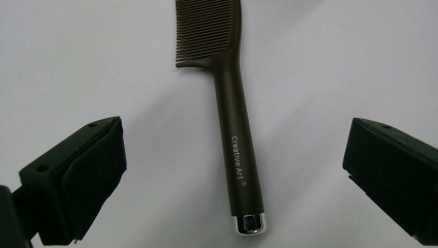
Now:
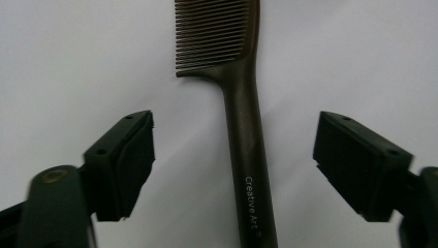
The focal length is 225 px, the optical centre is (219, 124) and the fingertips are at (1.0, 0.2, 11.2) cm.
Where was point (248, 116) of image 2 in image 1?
[235, 101]
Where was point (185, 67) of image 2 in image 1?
[183, 59]
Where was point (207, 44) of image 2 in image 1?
[200, 40]
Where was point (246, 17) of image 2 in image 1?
[231, 12]
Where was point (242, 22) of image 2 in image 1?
[228, 17]
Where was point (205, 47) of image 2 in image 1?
[198, 40]
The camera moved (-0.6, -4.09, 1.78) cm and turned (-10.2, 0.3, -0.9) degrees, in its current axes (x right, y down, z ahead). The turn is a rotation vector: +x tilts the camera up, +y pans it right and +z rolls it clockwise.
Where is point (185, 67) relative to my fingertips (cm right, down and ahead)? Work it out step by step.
Match in image 1: (183, 59)
Lens distortion: small
Without the rotation = (183, 59) rotated by (10.2, -0.3, 0.9) degrees = (181, 12)
Disparity in y = 12 - 67 = -55 px
Pixels from centre = 12 - 124 = -112 px
Depth = (focal length · move down - pixels from centre · move ahead) / disparity = (225 · (-4.09) - (-112) · 1.78) / (-55) = (-920.25 - (-199.36)) / (-55) = -720.89 / (-55) = 13.1 cm
Right of the camera = (x - centre x) · depth / focal length = (185 - 219) · 13.1 / 225 = -2.0 cm
Down from the camera = (y - centre y) · depth / focal length = (67 - 124) · 13.1 / 225 = -3.3 cm
From the fingertips = (right, down, depth) - fingertips = (-2.0, -3.3, 13.1) - (1.0, 0.2, 11.2) = (-3.0, -3.5, 1.9) cm
Between the fingers? no
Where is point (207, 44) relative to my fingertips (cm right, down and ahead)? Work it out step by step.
Match in image 1: (200, 40)
Lens distortion: small
Without the rotation = (200, 40) rotated by (10.2, -0.3, 0.9) degrees = (199, -10)
Disparity in y = -10 - 44 = -54 px
Pixels from centre = -10 - 124 = -134 px
Depth = (focal length · move down - pixels from centre · move ahead) / disparity = (225 · (-4.09) - (-134) · 1.78) / (-54) = (-920.25 - (-238.52)) / (-54) = -681.73 / (-54) = 12.6 cm
Right of the camera = (x - centre x) · depth / focal length = (207 - 219) · 12.6 / 225 = -0.7 cm
Down from the camera = (y - centre y) · depth / focal length = (44 - 124) · 12.6 / 225 = -4.5 cm
From the fingertips = (right, down, depth) - fingertips = (-0.7, -4.5, 12.6) - (1.0, 0.2, 11.2) = (-1.7, -4.7, 1.4) cm
Between the fingers? no
